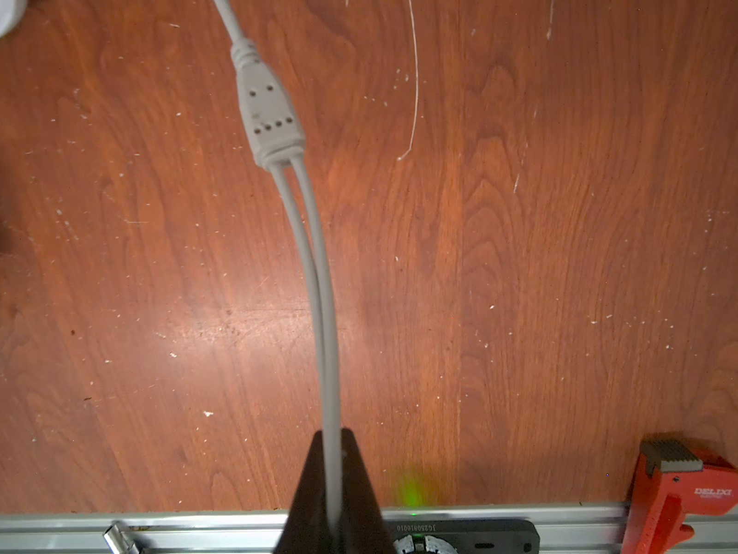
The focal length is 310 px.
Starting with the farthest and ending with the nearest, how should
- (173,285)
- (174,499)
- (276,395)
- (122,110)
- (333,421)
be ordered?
(174,499) → (276,395) → (173,285) → (122,110) → (333,421)

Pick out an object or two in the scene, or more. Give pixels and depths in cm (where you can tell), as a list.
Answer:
- splitter (269, 112)
- red wrench (679, 490): 25.7 cm

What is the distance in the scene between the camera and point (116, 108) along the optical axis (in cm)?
17.2

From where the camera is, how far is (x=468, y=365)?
23.9 cm

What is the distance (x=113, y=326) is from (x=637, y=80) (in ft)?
1.208

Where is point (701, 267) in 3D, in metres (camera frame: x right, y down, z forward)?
(0.205, -0.006, 0.222)

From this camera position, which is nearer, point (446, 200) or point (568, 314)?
point (446, 200)

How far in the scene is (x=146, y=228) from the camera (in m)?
0.196

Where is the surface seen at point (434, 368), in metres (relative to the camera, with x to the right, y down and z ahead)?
(0.046, 0.063, 0.239)

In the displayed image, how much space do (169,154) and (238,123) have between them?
49mm

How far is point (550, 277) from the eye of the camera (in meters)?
0.220

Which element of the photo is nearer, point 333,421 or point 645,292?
point 333,421

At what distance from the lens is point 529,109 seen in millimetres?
186

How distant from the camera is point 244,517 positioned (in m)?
0.286

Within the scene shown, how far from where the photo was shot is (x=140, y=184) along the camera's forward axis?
18.7 centimetres

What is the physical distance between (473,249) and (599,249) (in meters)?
0.077

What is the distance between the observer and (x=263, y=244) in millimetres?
203

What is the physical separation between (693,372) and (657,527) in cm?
12.2
